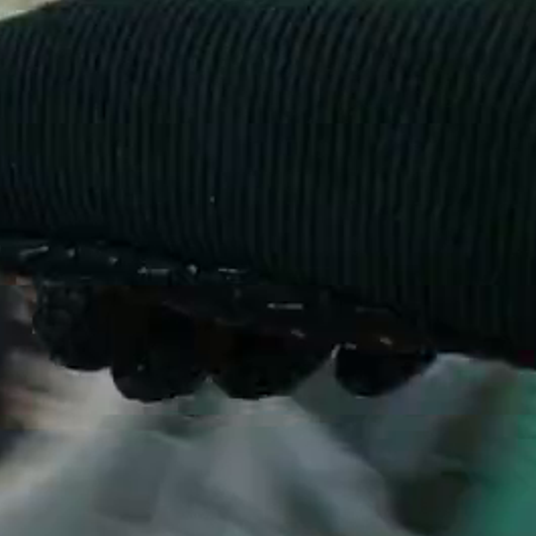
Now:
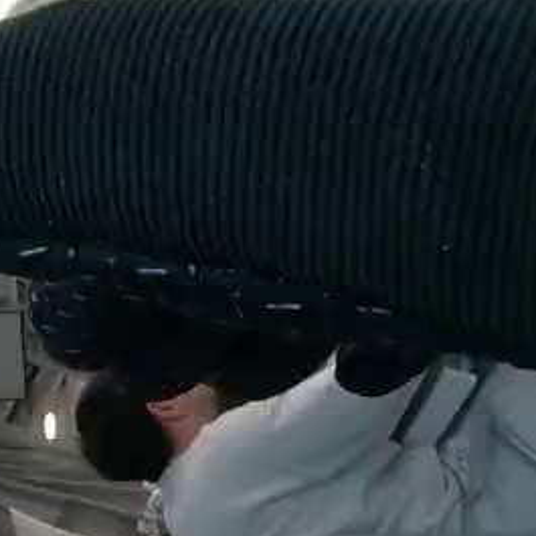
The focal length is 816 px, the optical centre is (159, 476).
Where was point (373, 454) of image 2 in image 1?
out of view
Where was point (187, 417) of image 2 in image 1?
out of view
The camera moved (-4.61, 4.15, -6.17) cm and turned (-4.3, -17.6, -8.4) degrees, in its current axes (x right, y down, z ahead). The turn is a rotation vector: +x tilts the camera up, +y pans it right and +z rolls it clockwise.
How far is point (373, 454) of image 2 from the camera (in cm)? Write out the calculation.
Same point in image 1: out of view, so can't triangulate
Estimated depth ≈ 105.1 cm
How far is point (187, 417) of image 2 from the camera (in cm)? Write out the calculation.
Same point in image 1: out of view, so can't triangulate
Estimated depth ≈ 113.1 cm
